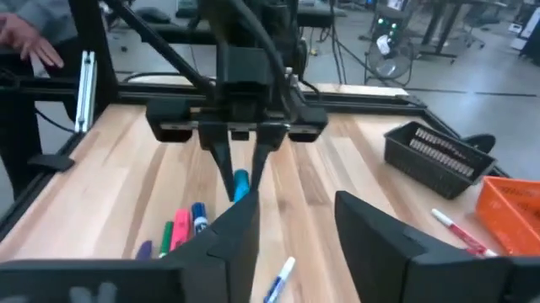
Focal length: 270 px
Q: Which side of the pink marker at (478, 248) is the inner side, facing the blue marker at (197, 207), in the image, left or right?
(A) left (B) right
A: A
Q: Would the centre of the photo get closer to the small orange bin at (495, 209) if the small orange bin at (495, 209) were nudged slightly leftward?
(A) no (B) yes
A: B
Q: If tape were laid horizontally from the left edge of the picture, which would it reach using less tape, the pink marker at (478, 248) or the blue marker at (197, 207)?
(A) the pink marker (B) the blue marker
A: B
